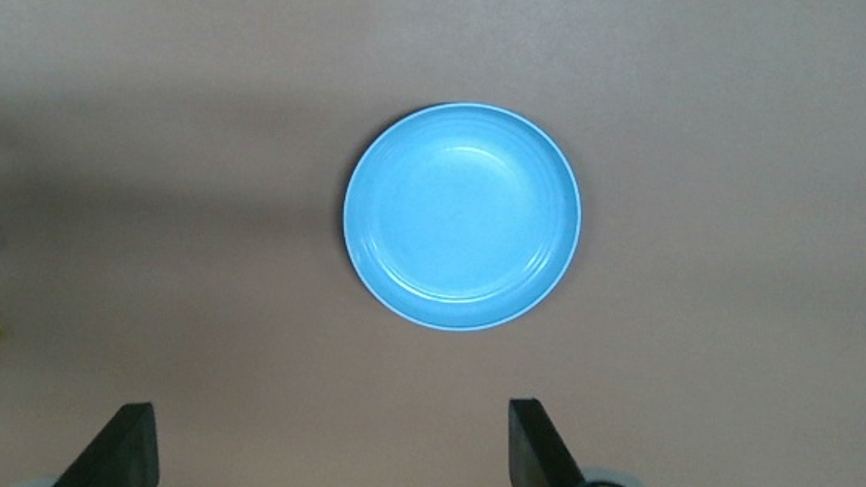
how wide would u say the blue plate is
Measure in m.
That'd be about 0.196 m.
